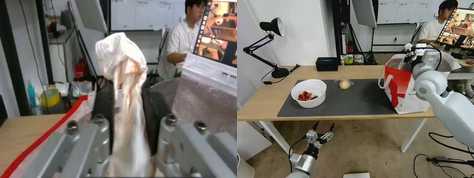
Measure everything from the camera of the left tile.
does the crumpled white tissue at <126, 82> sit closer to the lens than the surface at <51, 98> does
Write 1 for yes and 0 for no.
1
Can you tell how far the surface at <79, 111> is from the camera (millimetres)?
204 mm
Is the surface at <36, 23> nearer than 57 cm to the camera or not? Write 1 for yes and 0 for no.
0
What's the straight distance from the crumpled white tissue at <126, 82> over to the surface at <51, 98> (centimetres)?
90.7 cm
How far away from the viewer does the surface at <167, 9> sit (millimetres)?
2604 mm
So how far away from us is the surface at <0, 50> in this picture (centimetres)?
70.6 cm
